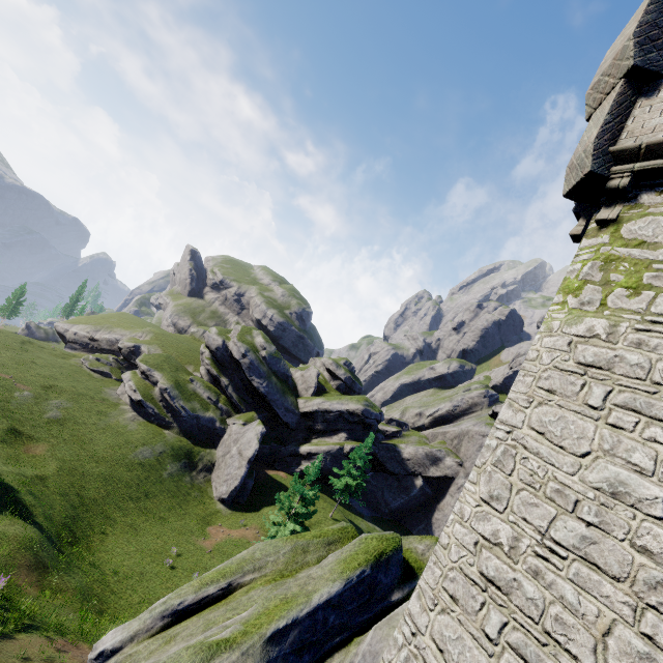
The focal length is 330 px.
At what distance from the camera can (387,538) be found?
9336mm

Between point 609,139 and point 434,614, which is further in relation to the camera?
point 609,139

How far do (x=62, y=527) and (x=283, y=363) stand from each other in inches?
1185

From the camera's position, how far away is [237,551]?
2975 centimetres

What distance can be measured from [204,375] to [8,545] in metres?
30.0

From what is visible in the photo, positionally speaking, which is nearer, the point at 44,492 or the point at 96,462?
the point at 44,492

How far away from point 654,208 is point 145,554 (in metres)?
34.3

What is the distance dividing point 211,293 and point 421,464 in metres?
57.4

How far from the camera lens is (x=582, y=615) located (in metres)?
4.14

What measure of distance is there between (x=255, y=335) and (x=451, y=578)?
153 ft

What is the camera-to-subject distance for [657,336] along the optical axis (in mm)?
4816

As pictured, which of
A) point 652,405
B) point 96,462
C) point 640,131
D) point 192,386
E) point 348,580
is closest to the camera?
point 652,405

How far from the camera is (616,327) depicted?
5.21 metres

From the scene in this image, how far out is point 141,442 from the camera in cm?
3575

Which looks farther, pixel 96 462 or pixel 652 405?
pixel 96 462

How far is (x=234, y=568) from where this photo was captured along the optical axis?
8898 millimetres

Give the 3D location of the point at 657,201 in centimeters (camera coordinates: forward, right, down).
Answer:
(559, 549, -219)

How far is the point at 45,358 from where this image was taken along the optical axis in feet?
137

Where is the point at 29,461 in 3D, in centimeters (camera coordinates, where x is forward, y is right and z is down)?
(2703, -2462, 1060)

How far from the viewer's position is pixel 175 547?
2723 cm

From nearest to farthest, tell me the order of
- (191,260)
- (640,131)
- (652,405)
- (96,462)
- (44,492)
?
1. (652,405)
2. (640,131)
3. (44,492)
4. (96,462)
5. (191,260)

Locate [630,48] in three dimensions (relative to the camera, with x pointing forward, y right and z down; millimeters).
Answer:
(6180, 5571, -5282)

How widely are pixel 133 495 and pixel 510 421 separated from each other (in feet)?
116
